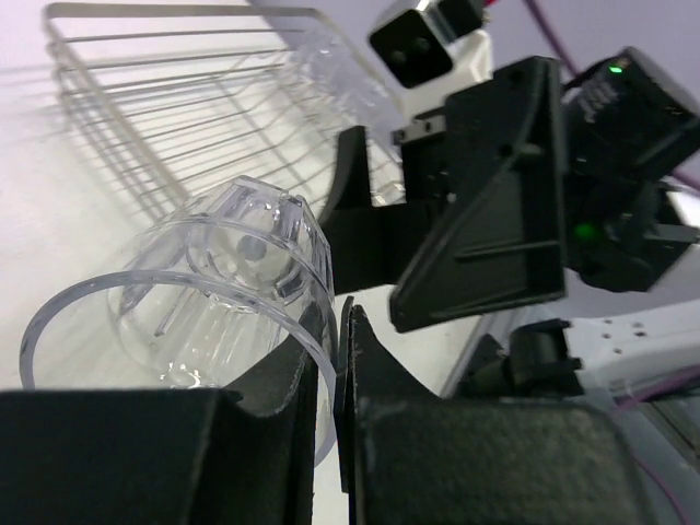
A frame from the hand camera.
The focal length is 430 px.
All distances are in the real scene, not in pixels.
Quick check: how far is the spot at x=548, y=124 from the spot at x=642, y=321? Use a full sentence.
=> The actual distance between the spot at x=548, y=124 and the spot at x=642, y=321 is close to 13.5 inches.
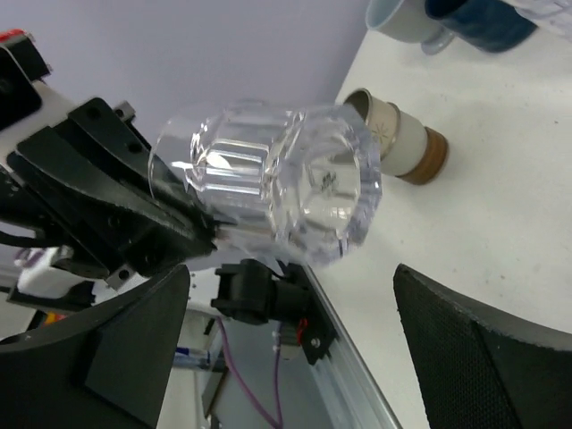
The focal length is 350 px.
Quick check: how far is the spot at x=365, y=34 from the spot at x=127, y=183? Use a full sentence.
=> The actual distance between the spot at x=365, y=34 and the spot at x=127, y=183 is close to 25.3 inches.
